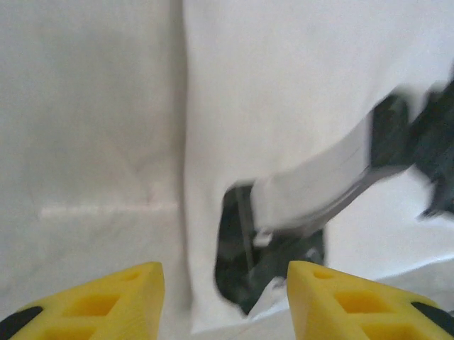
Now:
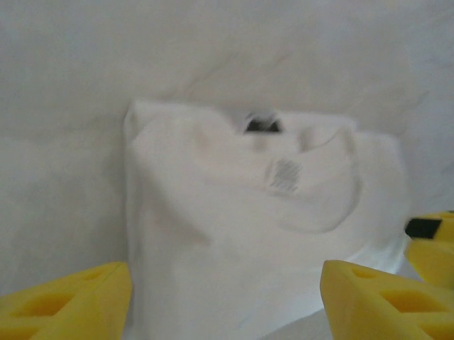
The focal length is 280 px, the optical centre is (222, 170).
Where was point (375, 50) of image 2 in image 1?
out of view
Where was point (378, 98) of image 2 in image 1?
out of view
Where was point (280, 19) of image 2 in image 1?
out of view
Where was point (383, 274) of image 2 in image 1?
on the gripper
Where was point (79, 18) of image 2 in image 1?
out of view
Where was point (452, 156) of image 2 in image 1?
out of view
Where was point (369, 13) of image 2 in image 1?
out of view
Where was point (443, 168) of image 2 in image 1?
out of view
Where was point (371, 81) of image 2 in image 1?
out of view
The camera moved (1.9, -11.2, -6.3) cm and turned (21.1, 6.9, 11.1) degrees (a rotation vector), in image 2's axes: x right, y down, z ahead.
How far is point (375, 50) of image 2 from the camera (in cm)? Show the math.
In image 1: out of view, so can't triangulate
Depth by eye ≈ 35.9 cm
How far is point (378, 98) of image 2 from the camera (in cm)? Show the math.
In image 1: out of view, so can't triangulate
Depth by eye ≈ 35.3 cm
